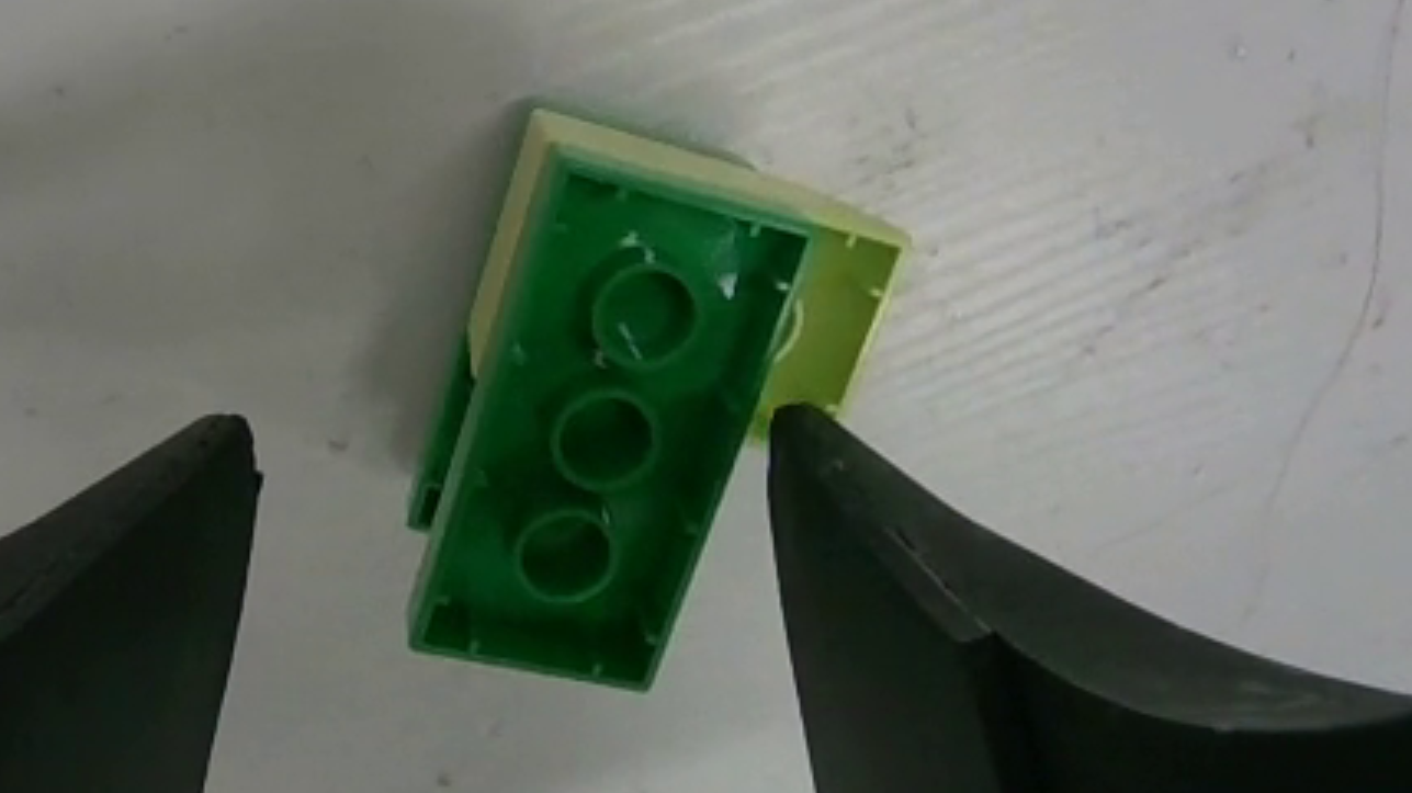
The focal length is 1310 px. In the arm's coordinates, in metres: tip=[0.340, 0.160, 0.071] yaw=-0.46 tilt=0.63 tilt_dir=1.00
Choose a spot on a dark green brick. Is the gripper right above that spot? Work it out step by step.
Dark green brick: pixel (597, 442)
Spot straight below the gripper: (509, 425)
Gap right in the image ≈ 0.010 m
Gap up in the image ≈ -0.003 m
Image right, in the arm's axes = (cos(yaw), sin(yaw)) = (cos(-0.46), sin(-0.46)) = (0.896, -0.444)
Image up, in the arm's axes = (-sin(yaw), cos(yaw)) = (0.444, 0.896)
Move = gap right * image right + gap up * image up = 0.010 * (0.896, -0.444) + (-0.003) * (0.444, 0.896) = (0.008, -0.007) m
Target = tip + move = (0.340, 0.160) + (0.008, -0.007) = (0.348, 0.153) m
Distance to move = sqrt(0.008^2 + (-0.007)^2) = 0.011 m
Lined up (within 0.02 m)? 0.011 < 0.02, so yes
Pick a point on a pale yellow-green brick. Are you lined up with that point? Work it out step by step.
Pale yellow-green brick: pixel (840, 287)
Spot straight below the gripper: (509, 425)
Gap right in the image ≈ 0.042 m
Gap up in the image ≈ 0.012 m
Image right, in the arm's axes = (cos(yaw), sin(yaw)) = (cos(-0.46), sin(-0.46)) = (0.896, -0.444)
Image up, in the arm's axes = (-sin(yaw), cos(yaw)) = (0.444, 0.896)
Move = gap right * image right + gap up * image up = 0.042 * (0.896, -0.444) + 0.012 * (0.444, 0.896) = (0.043, -0.008) m
Target = tip + move = (0.340, 0.160) + (0.043, -0.008) = (0.383, 0.152) m
Distance to move = sqrt(0.043^2 + (-0.008)^2) = 0.044 m
Lined up (within 0.02 m)? 0.044 >= 0.02, so no
